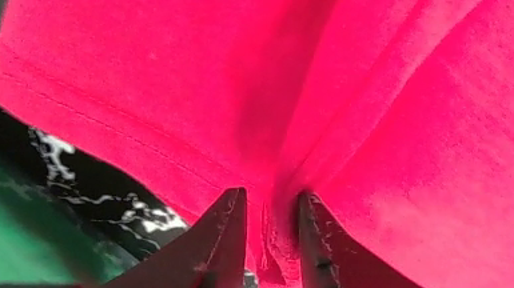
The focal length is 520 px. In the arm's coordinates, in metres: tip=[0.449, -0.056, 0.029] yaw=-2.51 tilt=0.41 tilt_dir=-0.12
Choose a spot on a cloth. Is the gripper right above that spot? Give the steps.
Cloth: pixel (426, 20)
Going straight down, the gripper lands at: (281, 183)
Error right in the image: about 0.033 m
Error up in the image: about 0.054 m
Image right, in the arm's axes = (cos(yaw), sin(yaw)) = (cos(-2.51), sin(-2.51)) = (-0.807, -0.590)
Image up, in the arm's axes = (-sin(yaw), cos(yaw)) = (0.590, -0.807)
Move = error right * image right + error up * image up = 0.033 * (-0.807, -0.590) + 0.054 * (0.590, -0.807) = (0.005, -0.063) m
Goal = tip + move = (0.449, -0.056) + (0.005, -0.063) = (0.454, -0.119) m
Distance to move = sqrt(0.005^2 + (-0.063)^2) = 0.063 m
Lined up (within 0.02 m)? 0.063 >= 0.02, so no
